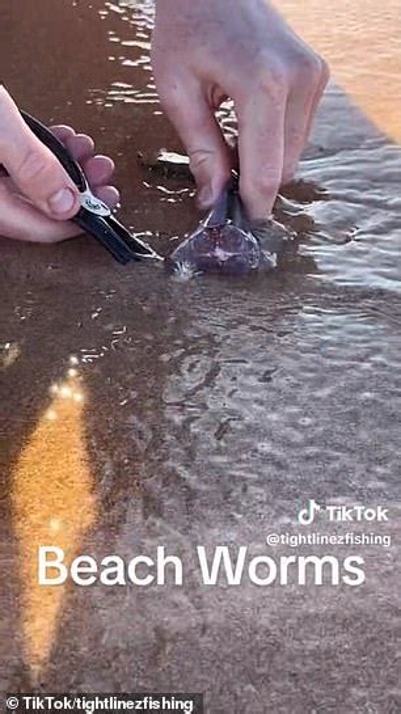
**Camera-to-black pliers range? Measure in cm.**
84.6 centimetres

